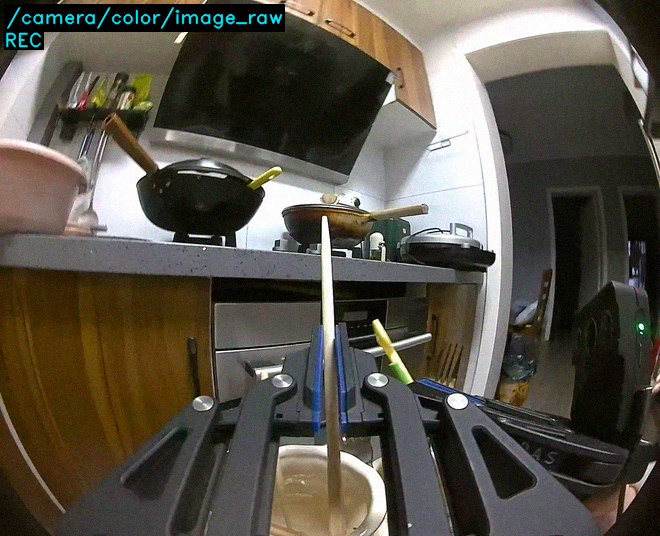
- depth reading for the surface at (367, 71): 84.6cm.
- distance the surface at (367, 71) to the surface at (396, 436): 121.9cm.
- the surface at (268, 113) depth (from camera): 82.0cm.
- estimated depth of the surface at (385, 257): 111.2cm.
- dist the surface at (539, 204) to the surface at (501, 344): 279.4cm.
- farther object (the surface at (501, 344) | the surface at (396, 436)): The surface at (501, 344).
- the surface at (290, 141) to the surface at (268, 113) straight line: 15.6cm.
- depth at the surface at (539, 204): 244.7cm.
